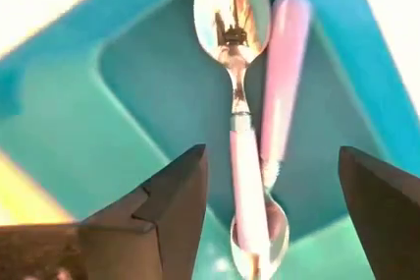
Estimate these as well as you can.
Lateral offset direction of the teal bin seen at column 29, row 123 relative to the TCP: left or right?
Left.
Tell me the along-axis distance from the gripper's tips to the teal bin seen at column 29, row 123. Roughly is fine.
6 centimetres.
